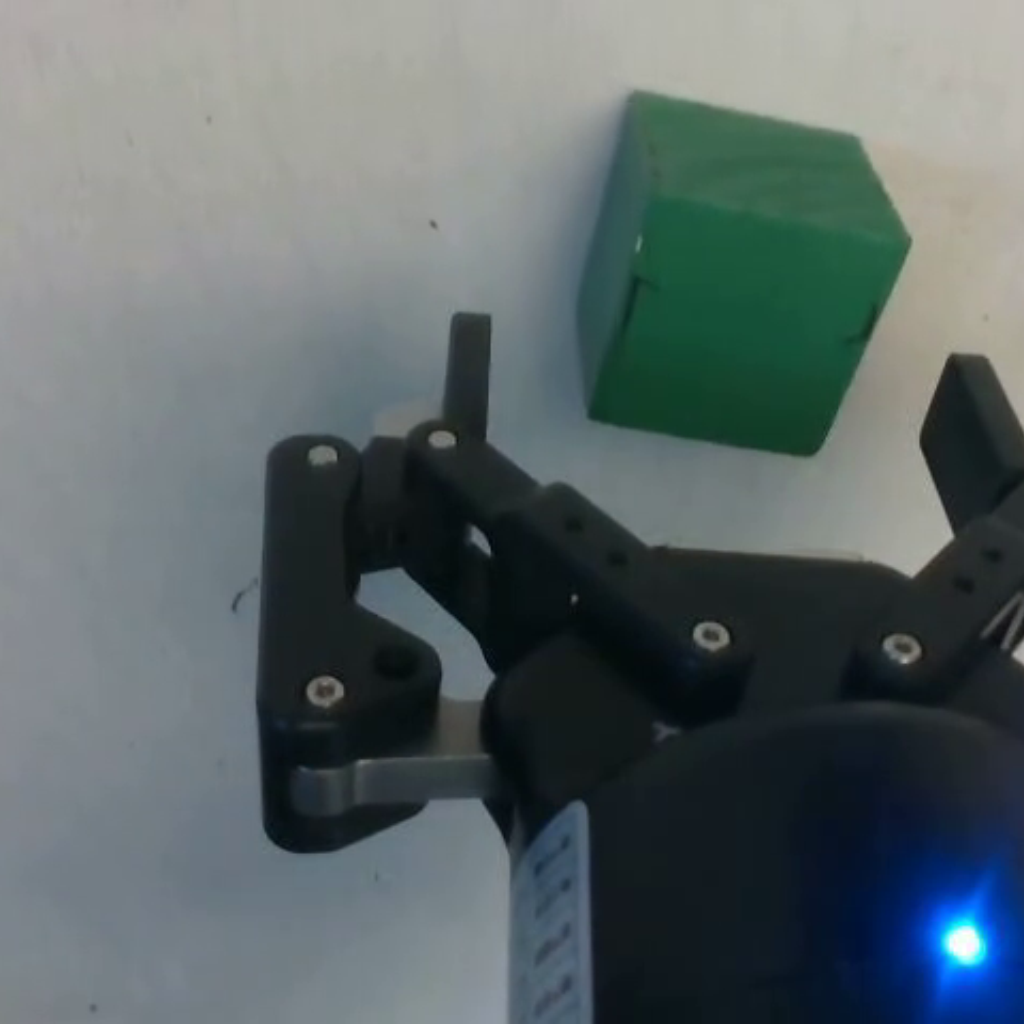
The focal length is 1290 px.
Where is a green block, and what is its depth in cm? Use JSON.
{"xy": [741, 274], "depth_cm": 23.7}
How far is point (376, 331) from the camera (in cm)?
29.8
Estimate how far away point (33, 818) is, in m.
0.405
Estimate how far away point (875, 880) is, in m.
0.106
